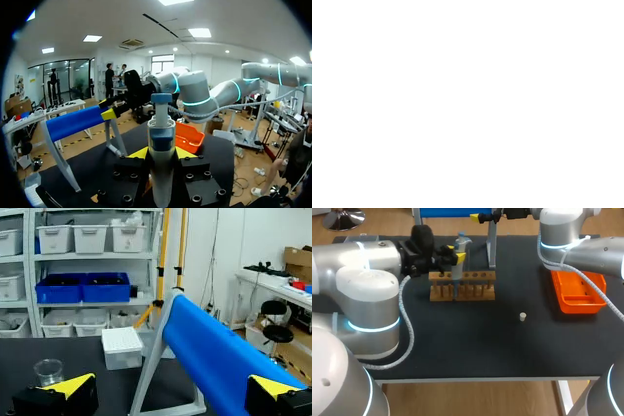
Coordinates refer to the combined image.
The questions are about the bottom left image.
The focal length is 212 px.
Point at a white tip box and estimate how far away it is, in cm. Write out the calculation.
Position in the image: (121, 347)
Endpoints: (103, 350), (143, 345)
Span in pixels = √((143 - 103)² + (350 - 345)²) = 40 px
True span ≈ 10.7 cm
Depth = focal length × true span / span in pixels = 212 × 10.7 / 40 = 56.7 cm
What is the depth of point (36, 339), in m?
0.634
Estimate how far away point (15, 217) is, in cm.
158.4
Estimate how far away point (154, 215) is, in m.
2.051
